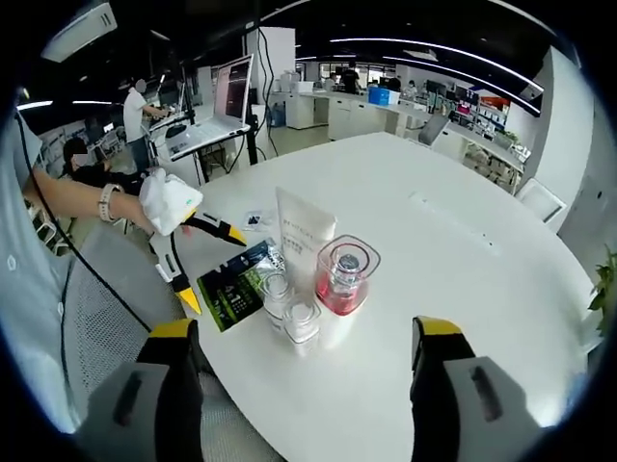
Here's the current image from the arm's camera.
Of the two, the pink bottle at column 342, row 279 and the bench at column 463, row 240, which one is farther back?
the bench

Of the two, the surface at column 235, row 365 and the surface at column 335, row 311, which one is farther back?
the surface at column 235, row 365

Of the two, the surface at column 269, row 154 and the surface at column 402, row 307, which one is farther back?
the surface at column 269, row 154

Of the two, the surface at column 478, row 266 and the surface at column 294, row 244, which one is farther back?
the surface at column 478, row 266

